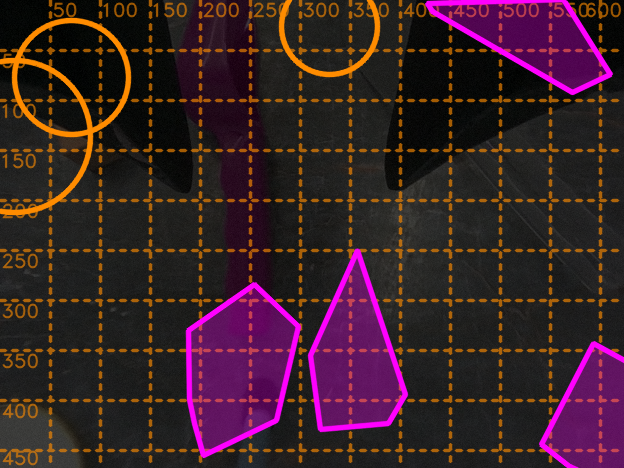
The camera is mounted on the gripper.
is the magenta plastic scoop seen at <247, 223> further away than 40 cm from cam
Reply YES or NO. NO.
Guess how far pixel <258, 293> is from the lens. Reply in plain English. Maybe 22.5 cm.
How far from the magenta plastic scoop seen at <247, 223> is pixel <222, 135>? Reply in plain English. Estimated: 5.0 cm.
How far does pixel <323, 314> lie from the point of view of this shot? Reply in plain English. Looks like 24.6 cm.
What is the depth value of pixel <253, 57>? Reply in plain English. That's 26.0 cm.
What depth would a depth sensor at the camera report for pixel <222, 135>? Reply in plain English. Somewhere near 22.7 cm.
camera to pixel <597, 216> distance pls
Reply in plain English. Looks like 25.4 cm.
